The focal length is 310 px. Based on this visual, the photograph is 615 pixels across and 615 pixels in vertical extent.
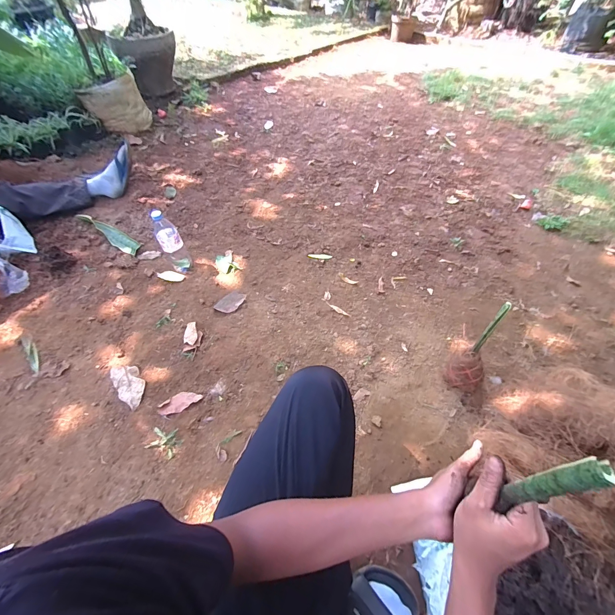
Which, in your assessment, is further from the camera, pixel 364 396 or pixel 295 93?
pixel 295 93

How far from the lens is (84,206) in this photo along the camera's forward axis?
1.34m

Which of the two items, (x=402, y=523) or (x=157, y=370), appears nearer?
(x=402, y=523)

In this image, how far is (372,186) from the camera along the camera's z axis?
1479mm

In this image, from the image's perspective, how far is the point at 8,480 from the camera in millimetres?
687

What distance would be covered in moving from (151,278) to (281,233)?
1.696ft

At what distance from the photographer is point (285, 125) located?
184.8 centimetres

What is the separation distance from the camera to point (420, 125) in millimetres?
1845

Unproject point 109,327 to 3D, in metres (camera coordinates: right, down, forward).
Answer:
(-0.621, 0.063, 0.954)

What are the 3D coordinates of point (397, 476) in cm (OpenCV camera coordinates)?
(19.9, 37.4, 69.5)

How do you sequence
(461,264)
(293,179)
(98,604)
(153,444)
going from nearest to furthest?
(98,604) → (153,444) → (461,264) → (293,179)

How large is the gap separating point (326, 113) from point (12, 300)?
1.89m

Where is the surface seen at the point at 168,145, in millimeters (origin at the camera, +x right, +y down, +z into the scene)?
(-767, -894, 1674)

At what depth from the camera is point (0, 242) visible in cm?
110.9

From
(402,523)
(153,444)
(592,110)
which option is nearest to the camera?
(402,523)

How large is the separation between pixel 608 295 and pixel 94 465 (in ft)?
5.19

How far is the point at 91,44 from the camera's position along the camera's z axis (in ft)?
5.50

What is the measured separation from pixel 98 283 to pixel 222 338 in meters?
0.53

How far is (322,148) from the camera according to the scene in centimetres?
169.3

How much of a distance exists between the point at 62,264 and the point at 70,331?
324 mm

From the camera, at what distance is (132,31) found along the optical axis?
1735mm

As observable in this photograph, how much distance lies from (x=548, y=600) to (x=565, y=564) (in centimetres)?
8.2

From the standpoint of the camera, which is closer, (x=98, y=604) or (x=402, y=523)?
(x=98, y=604)
